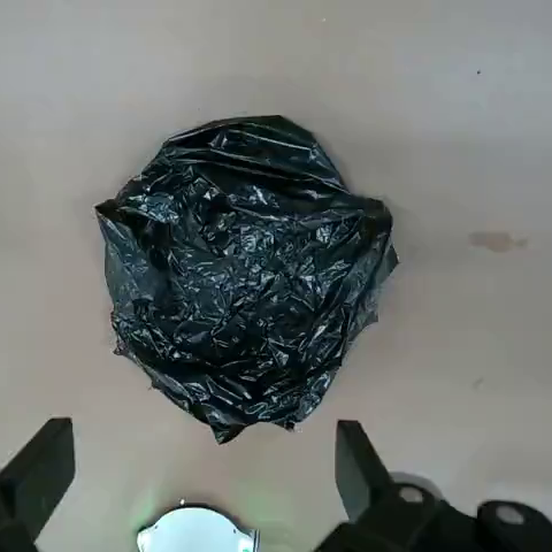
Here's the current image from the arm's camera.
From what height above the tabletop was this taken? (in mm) 520 millimeters
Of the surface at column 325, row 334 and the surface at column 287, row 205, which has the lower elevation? the surface at column 325, row 334
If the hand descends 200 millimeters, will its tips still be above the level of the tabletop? yes
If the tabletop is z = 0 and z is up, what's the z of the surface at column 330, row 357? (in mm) 44 millimeters
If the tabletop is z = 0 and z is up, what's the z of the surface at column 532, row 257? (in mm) 0 millimeters
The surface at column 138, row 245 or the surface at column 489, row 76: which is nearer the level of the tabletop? the surface at column 489, row 76
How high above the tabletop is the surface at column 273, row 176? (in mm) 43 millimeters
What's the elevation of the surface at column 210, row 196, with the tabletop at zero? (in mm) 39 millimeters
